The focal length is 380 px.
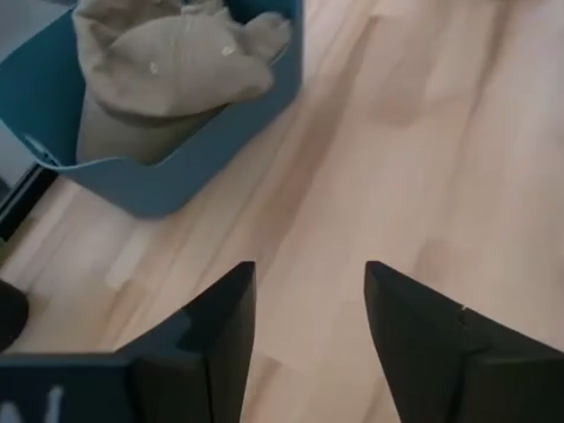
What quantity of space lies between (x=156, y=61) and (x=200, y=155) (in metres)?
0.084

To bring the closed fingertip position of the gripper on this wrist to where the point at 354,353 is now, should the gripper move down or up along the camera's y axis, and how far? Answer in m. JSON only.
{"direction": "down", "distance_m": 0.084}

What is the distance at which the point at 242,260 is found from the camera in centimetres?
33.1

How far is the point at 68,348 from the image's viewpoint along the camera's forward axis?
319mm

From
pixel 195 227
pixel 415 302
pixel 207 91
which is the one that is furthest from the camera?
pixel 195 227

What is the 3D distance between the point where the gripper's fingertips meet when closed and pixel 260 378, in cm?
20.4

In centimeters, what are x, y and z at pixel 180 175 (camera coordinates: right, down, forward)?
(-9.0, -3.2, 33.6)

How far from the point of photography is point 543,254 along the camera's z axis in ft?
0.953

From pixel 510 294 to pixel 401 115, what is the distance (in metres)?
0.190

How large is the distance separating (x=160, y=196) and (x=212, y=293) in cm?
27.2

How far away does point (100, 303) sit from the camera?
0.334m

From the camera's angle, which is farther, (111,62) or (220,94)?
(111,62)

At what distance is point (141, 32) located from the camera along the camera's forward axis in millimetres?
305

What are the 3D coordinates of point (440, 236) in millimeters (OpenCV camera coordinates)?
(129, 21, 311)

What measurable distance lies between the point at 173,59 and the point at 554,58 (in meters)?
0.365

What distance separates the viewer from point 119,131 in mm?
320

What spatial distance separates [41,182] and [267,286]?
0.280m

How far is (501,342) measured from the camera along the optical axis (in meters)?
0.061

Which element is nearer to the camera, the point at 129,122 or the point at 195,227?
the point at 129,122

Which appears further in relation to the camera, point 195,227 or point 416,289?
point 195,227

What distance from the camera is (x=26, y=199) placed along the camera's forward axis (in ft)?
1.294

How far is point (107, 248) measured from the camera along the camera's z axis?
361 millimetres

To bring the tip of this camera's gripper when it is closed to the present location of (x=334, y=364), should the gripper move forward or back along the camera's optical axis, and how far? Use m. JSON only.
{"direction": "forward", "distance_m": 0.169}

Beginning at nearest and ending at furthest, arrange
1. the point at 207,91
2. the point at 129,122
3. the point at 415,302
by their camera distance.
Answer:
the point at 415,302
the point at 207,91
the point at 129,122

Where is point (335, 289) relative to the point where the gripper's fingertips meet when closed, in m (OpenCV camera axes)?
(0.034, 0.042, 0.195)

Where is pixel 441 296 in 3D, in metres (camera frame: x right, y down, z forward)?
(0.033, 0.018, 0.079)

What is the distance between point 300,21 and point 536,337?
322 mm
